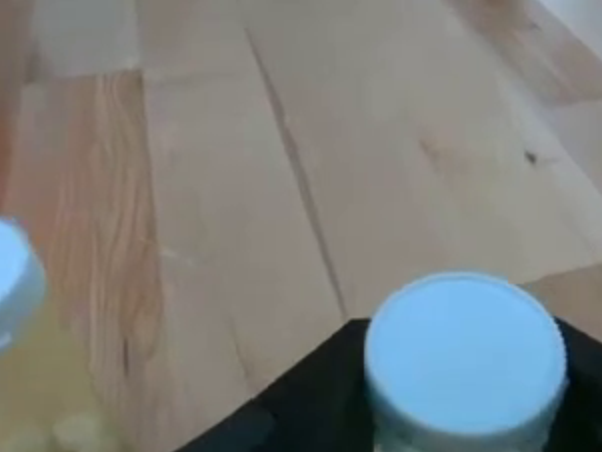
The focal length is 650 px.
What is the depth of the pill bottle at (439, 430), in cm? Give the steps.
Physical span ~ 2.3 cm
Edges: (377, 430), (549, 430)
Span in pixels = 549 - 377 = 172 px
Depth = focal length * physical span / span in pixels = 650 * 2.3 / 172 = 8.7 cm
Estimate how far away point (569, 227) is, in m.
0.19
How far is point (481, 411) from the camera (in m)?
0.08
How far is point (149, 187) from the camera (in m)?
0.20
